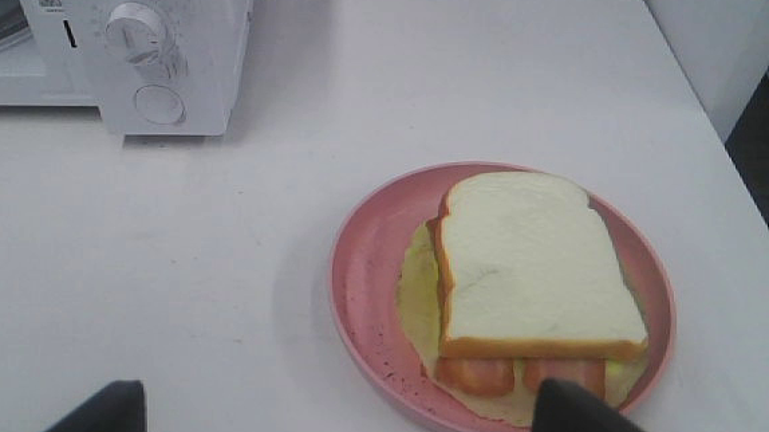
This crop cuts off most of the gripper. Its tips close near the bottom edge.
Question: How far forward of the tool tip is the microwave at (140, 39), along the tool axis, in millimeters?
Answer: ~359 mm

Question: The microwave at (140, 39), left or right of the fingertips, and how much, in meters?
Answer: left: 0.122 m

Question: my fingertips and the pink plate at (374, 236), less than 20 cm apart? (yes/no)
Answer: no

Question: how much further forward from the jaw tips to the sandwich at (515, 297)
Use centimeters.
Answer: ~24.0 cm

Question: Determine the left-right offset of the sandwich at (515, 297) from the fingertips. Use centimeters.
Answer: right: 10.3 cm

